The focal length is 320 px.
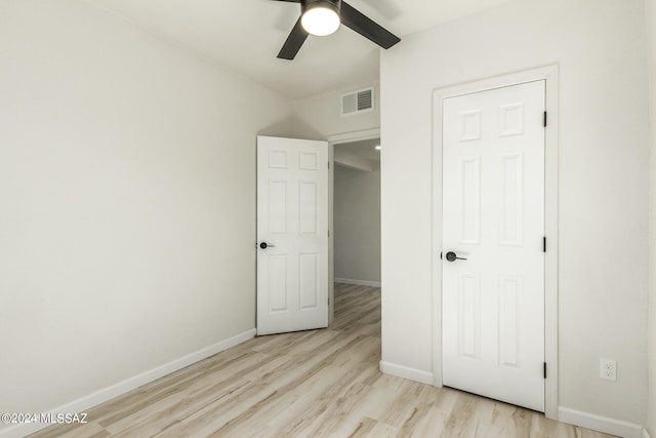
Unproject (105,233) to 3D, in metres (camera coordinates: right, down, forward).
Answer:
(-1.55, 0.10, 2.23)

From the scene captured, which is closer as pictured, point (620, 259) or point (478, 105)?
point (620, 259)

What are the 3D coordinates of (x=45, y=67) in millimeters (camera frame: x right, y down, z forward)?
(-1719, -923, 1952)

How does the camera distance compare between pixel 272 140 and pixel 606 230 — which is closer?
pixel 606 230

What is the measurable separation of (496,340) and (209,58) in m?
3.32

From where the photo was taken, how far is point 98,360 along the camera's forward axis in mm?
2195

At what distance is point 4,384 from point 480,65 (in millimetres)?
3530

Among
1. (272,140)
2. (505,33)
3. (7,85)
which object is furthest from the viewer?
(272,140)

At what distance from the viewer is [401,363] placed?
2.57 m

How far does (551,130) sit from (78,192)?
10.1ft

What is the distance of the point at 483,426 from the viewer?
1.94 meters

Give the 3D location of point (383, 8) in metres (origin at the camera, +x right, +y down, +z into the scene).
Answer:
(0.39, -1.46, 2.23)

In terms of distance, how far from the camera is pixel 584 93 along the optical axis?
6.36 ft

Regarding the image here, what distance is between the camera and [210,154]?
9.82ft

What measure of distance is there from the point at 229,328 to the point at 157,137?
1879 mm

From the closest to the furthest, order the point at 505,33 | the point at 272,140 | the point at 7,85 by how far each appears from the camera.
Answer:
1. the point at 7,85
2. the point at 505,33
3. the point at 272,140

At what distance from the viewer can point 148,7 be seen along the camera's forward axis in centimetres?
225

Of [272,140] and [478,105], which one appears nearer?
[478,105]

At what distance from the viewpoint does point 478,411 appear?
2.08 m

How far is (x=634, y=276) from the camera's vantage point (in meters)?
1.81

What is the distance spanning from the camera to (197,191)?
2875mm

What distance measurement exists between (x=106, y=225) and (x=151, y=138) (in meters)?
0.74

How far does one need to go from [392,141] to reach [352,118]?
44.4 inches
